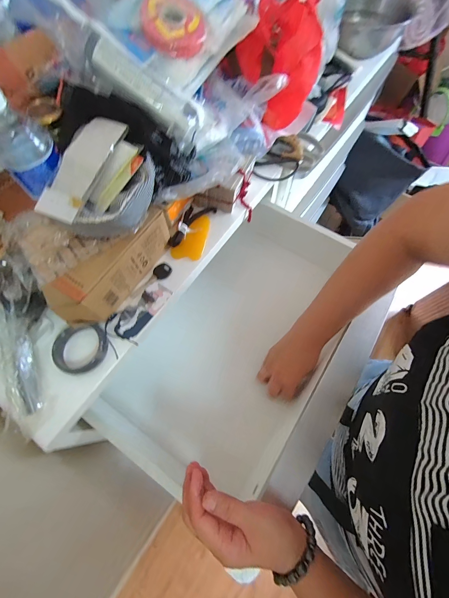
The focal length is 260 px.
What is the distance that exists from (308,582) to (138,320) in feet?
1.168

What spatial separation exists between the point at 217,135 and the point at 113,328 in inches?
12.49

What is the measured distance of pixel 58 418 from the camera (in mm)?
337

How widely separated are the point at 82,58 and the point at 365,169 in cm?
103.1

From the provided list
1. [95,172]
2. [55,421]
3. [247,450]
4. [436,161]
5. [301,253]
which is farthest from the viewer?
[436,161]

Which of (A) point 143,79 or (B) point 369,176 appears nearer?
(A) point 143,79

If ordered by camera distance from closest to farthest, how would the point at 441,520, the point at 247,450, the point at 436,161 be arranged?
the point at 441,520 → the point at 247,450 → the point at 436,161

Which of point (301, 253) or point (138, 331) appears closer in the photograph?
point (138, 331)

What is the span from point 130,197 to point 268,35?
0.305 meters

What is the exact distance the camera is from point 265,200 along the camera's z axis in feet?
1.834

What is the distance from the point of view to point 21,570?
8.78 inches

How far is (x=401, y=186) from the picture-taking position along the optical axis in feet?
3.491

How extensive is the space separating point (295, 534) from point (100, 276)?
0.358 metres

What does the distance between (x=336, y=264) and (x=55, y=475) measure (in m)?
0.620

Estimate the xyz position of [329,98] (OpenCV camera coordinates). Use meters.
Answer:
(0.232, -0.441, 0.581)

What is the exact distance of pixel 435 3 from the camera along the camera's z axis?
78.8cm

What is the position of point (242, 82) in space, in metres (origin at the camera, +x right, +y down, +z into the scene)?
(0.026, -0.324, 0.395)

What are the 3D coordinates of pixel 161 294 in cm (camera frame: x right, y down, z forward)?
(-9.5, -0.7, 40.0)

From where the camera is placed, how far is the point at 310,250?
612 millimetres

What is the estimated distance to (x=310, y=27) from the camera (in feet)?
1.203

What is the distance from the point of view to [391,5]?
66.3 centimetres

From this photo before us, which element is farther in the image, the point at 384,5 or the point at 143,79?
the point at 384,5

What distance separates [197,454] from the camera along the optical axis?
474 millimetres
